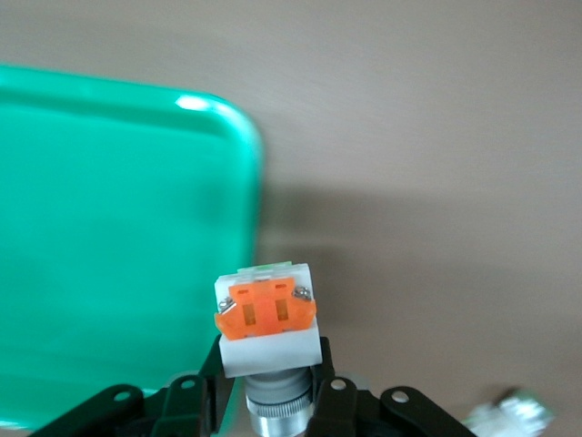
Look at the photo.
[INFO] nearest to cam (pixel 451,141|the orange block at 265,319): The orange block at 265,319.
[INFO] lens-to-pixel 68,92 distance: 227 millimetres.
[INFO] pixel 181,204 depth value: 259 millimetres.
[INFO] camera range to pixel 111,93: 226 millimetres.
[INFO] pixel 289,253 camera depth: 265 millimetres.
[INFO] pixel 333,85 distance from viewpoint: 240 millimetres.
